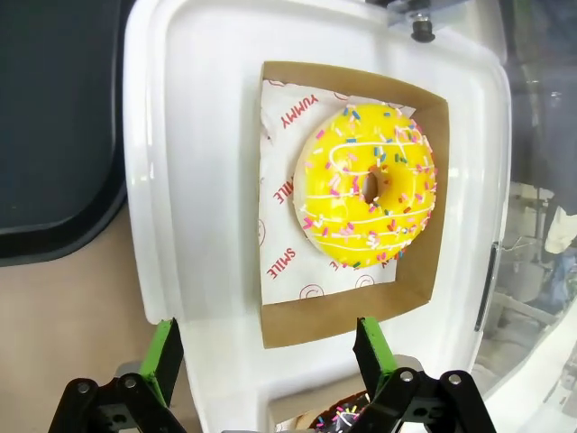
| sensor-to-square brown cardboard holder at pixel [424, 271] distance | 216 mm |
| pixel [289, 106] camera depth | 166 mm |
| depth at the white paper liner at pixel [284, 226] | 182 mm |
